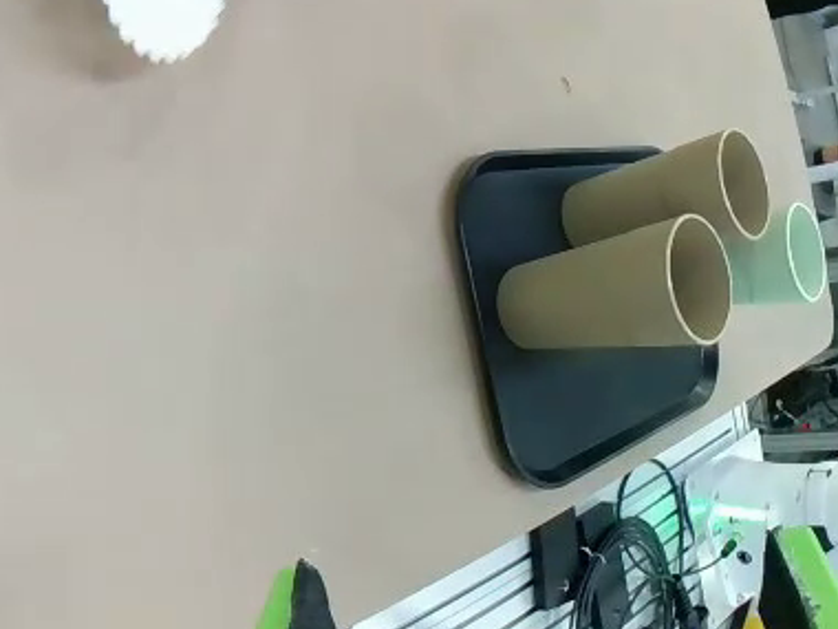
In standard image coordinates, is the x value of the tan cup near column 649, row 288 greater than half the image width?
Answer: yes
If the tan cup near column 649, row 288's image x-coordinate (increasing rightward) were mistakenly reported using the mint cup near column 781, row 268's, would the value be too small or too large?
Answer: too large
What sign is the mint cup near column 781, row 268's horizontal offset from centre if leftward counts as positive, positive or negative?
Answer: negative
